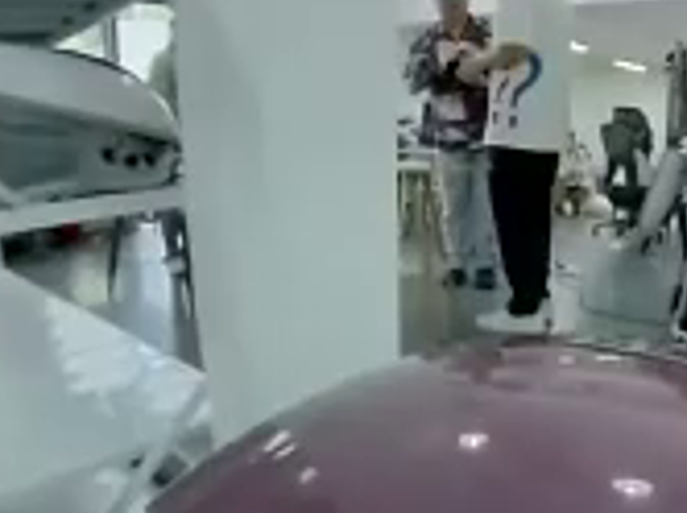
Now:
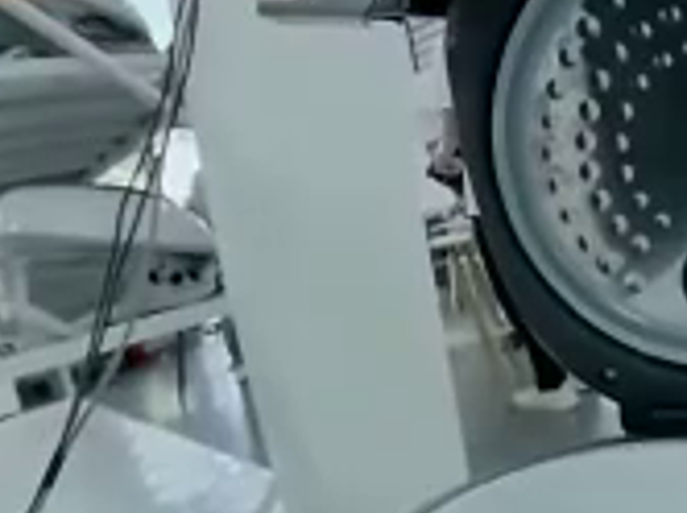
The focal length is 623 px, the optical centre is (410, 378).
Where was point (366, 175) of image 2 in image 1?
[346, 81]
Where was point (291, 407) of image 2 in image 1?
[237, 312]
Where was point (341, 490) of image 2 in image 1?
[274, 403]
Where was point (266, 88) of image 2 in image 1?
out of view
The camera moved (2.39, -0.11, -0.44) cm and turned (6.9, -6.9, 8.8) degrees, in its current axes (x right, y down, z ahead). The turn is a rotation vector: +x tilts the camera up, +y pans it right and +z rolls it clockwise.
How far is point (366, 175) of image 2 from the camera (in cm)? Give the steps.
Same point in image 1: (346, 81)
Lens distortion: too large to triangulate
Estimated depth ≈ 88.6 cm
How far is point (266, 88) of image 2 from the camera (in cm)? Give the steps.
Same point in image 1: out of view, so can't triangulate
Estimated depth ≈ 79.5 cm
